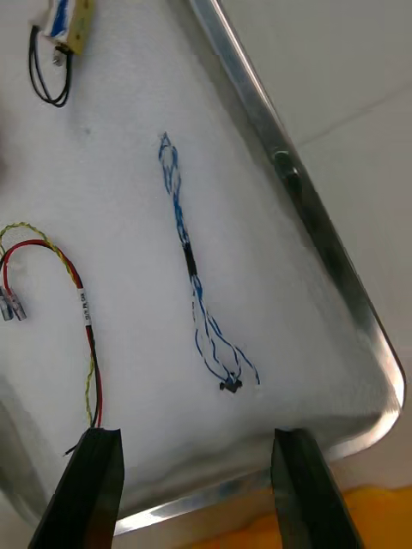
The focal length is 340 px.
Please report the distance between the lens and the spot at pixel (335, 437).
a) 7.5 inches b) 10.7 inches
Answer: a)
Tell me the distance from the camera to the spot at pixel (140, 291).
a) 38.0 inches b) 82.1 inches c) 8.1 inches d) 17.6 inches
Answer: c)
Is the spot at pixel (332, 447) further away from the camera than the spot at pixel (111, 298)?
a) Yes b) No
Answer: b)
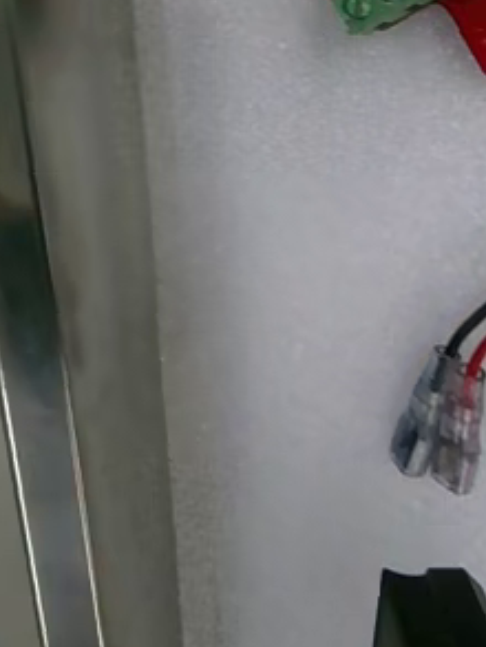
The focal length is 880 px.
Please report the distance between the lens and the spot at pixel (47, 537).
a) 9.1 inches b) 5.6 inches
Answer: b)
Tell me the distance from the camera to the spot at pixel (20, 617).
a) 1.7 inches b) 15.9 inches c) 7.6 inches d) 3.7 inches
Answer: c)
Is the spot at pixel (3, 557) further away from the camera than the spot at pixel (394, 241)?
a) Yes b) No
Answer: a)
